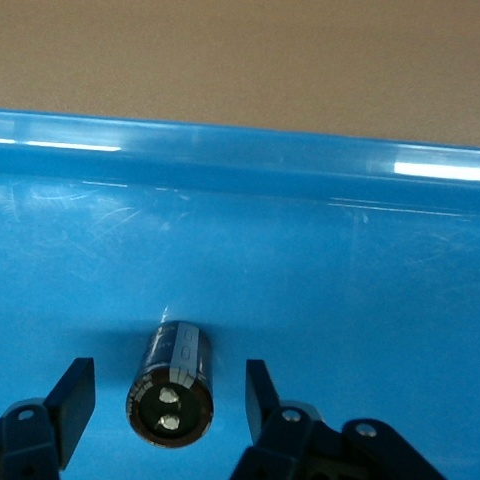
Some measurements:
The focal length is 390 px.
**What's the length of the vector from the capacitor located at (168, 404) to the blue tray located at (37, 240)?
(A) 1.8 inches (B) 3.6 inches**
(B) 3.6 inches

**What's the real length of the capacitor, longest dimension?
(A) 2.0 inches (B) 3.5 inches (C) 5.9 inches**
(A) 2.0 inches

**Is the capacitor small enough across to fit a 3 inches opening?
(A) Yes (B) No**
(A) Yes

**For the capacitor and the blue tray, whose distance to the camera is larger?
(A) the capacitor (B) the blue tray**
(B) the blue tray

